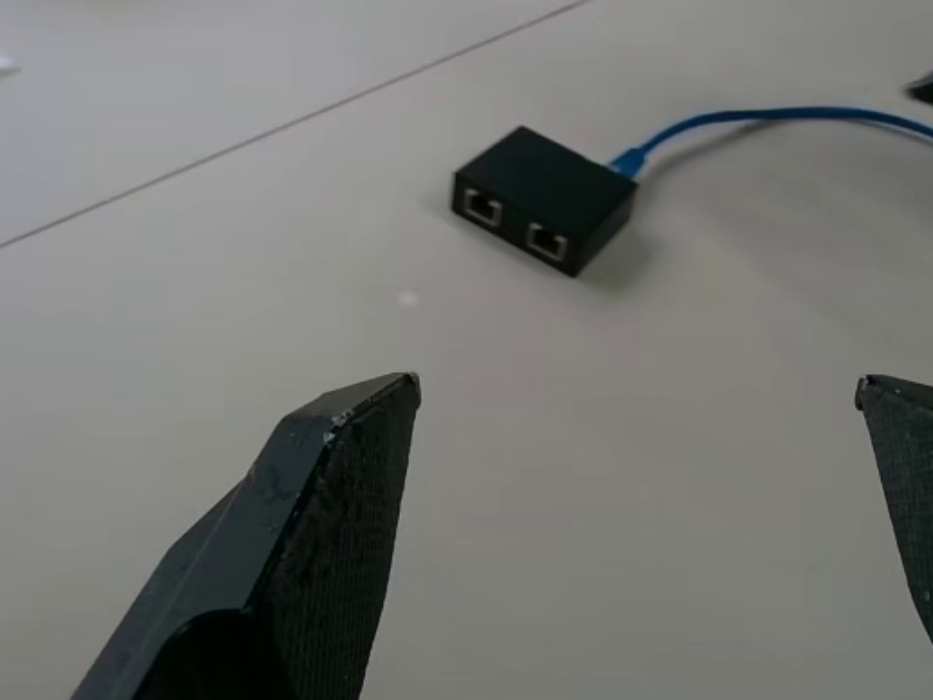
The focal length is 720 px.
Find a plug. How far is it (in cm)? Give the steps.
Pixel: (545, 199)
Endpoints: (471, 163), (615, 235)
Size in the image = sqrt((615 - 471)^2 + (235 - 163)^2) = 161 px
True size ≈ 5.7 cm
Depth = focal length * true size / size in the image = 720 * 5.7 / 161 = 25.5 cm
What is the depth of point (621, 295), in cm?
24.5
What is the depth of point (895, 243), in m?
0.291
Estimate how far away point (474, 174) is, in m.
0.247
